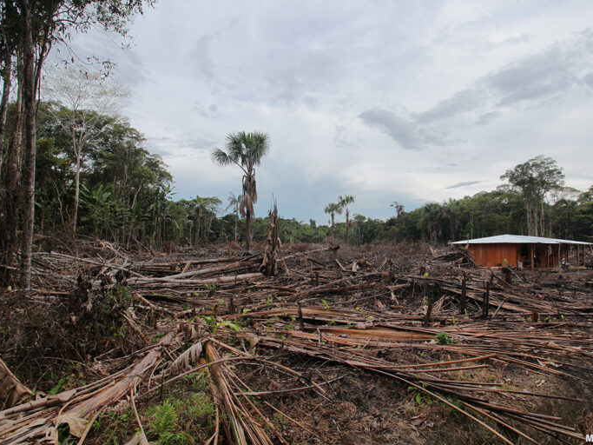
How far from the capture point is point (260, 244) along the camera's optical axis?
2145 cm

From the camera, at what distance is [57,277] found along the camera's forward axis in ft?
16.1

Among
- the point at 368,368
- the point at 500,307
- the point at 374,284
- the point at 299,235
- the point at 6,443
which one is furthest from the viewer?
the point at 299,235

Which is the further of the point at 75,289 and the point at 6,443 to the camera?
the point at 75,289

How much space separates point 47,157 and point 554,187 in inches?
1674

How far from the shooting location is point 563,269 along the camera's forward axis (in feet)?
56.1

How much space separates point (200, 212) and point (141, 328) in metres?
28.5

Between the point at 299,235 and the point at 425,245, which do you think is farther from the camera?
the point at 299,235

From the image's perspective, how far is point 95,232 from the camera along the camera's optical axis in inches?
557

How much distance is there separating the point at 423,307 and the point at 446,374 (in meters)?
3.08

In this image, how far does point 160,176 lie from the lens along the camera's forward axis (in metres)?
30.4

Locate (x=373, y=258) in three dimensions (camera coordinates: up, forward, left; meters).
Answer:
(-1.48, 12.84, -3.19)

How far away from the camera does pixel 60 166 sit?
18.2 m

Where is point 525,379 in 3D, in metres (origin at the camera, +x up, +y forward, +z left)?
(-1.58, 3.10, -2.31)

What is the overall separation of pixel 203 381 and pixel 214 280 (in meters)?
4.86

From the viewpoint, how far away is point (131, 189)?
89.8ft

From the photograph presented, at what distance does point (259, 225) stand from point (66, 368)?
143 ft

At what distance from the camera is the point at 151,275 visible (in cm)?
805

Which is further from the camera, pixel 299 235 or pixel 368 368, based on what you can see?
pixel 299 235

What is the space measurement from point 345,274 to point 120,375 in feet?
24.1

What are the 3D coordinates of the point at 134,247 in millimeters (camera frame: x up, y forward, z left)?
(-1244, 16122, 8071)

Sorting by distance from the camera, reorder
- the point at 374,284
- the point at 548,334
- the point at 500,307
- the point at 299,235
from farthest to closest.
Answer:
the point at 299,235 → the point at 374,284 → the point at 500,307 → the point at 548,334

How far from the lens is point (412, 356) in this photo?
11.3 ft
